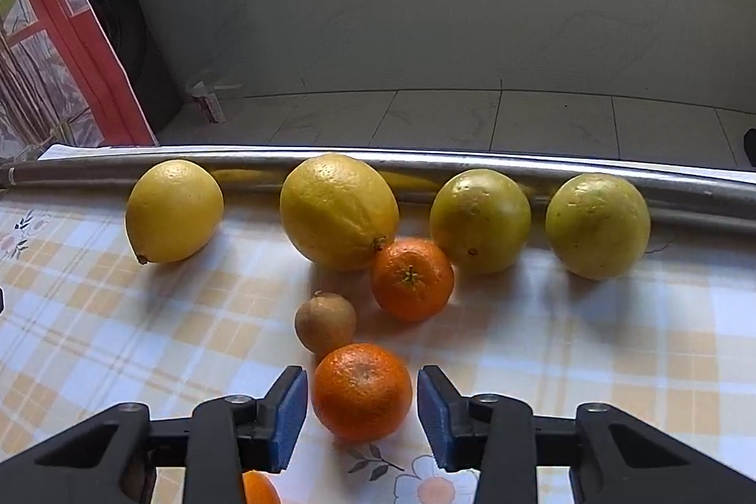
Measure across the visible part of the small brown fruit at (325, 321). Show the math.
Actual span ≈ 2.7 cm
Endpoints: (298, 337), (352, 307)
Span in the image = √((352 - 298)² + (337 - 307)²) = 62 px
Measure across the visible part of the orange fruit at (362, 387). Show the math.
Actual span ≈ 3.7 cm
Endpoints: (362, 344), (362, 442)
Span in the image = 442 - 344 = 98 px
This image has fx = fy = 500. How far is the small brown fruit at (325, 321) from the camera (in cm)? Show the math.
Depth = focal length × actual span / span in the image = 500 × 2.7 / 62 = 21.8 cm
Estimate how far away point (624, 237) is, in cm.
18.4
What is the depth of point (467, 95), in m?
1.25
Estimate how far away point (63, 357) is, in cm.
25.3
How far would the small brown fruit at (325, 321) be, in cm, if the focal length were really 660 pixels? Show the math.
Depth = focal length × actual span / span in the image = 660 × 2.7 / 62 = 28.7 cm
